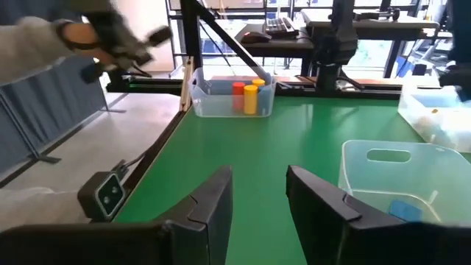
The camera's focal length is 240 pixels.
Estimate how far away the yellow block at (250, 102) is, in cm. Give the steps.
Actual size ~ 6.4 cm
Opposite edges: (250, 85), (250, 114)
Size in the image = 114 - 85 = 29 px
Depth = focal length * actual size / size in the image = 240 * 6.4 / 29 = 53.0 cm
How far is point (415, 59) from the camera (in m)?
2.443
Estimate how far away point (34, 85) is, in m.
1.811
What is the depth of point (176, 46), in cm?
335.4
